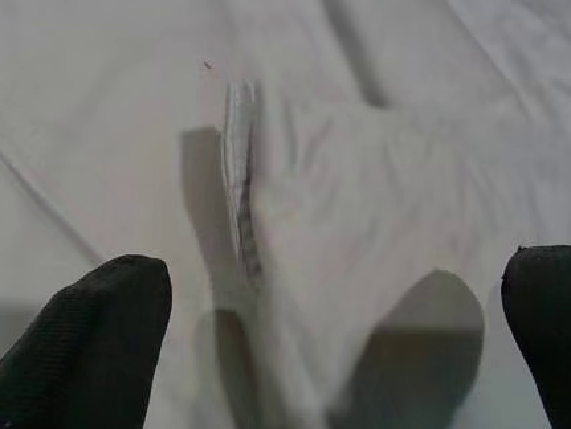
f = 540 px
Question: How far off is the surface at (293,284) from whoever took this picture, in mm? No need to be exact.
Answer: 114 mm

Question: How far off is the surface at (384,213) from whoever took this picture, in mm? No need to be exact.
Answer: 129 mm

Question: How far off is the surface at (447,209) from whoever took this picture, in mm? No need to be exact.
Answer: 137 mm

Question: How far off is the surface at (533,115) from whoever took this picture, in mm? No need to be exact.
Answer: 186 mm

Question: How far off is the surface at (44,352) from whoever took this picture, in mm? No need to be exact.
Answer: 66 mm

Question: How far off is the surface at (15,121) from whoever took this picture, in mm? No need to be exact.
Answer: 136 mm

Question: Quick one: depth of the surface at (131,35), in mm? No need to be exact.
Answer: 150 mm

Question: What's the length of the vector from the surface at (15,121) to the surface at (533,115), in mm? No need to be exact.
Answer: 162 mm

